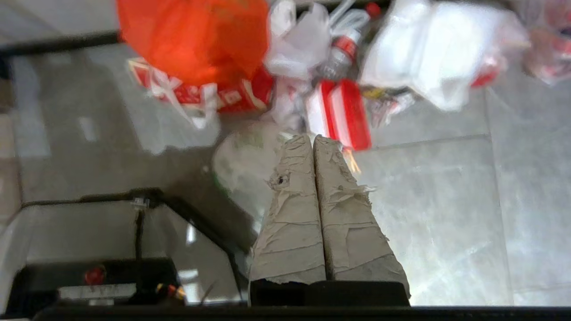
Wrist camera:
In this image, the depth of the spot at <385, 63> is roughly 0.622 m.
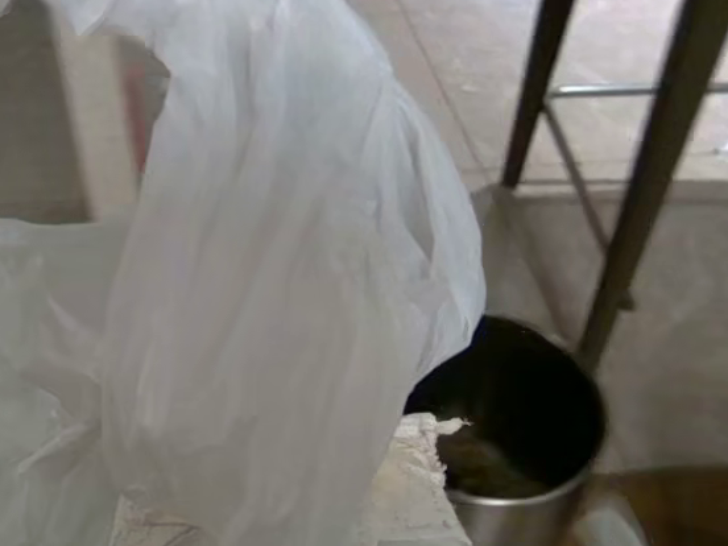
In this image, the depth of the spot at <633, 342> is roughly 1.210 m.
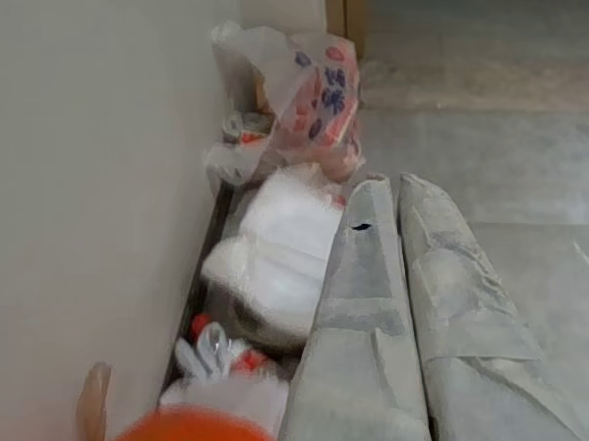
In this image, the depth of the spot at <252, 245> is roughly 0.977 m.
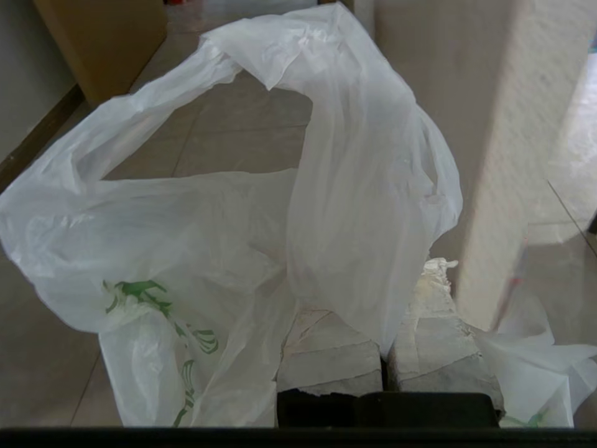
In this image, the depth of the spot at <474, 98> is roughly 0.231 m.
